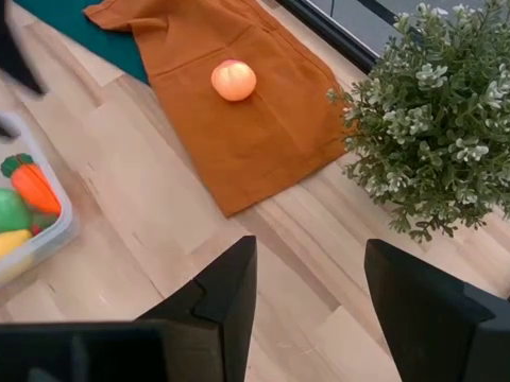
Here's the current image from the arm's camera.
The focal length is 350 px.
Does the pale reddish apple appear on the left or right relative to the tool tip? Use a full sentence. For alignment with the pale reddish apple, the direction of travel is left.
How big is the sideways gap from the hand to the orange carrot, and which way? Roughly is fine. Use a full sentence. For the fingers to line up with the orange carrot, the hand should shift 274 millimeters to the left.
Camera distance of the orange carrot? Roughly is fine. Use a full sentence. The picture puts the orange carrot at a depth of 378 millimeters.
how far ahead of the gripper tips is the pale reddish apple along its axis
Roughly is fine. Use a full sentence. In the gripper's forward direction, the gap from the tips to the pale reddish apple measures 356 millimeters.
